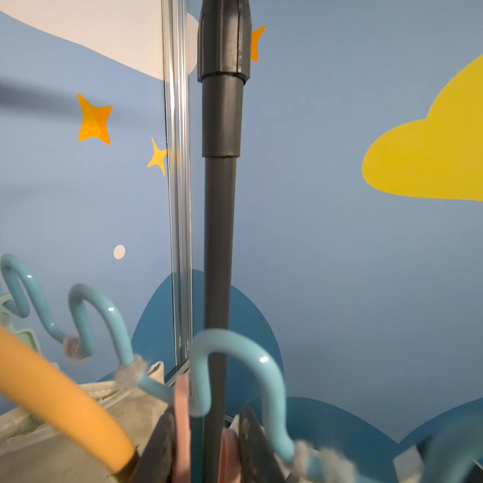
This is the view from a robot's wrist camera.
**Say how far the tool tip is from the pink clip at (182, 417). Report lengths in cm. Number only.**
1.5

